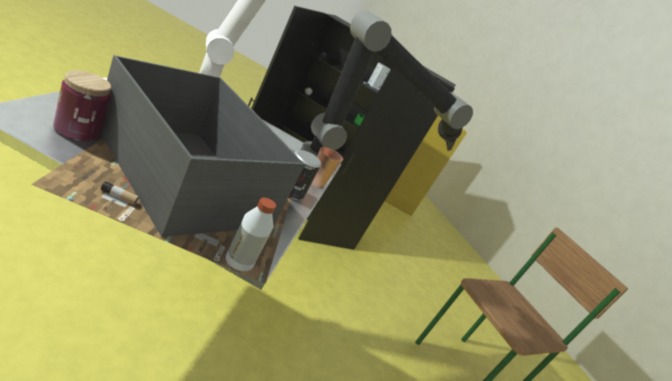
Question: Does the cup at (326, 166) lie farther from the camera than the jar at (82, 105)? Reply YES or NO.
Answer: YES

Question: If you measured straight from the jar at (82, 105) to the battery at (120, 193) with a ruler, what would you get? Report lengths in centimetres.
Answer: 20.7

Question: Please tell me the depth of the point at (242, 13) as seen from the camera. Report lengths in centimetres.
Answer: 129.2

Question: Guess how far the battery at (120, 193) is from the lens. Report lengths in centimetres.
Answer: 81.4

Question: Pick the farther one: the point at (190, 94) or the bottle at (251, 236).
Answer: point at (190, 94)

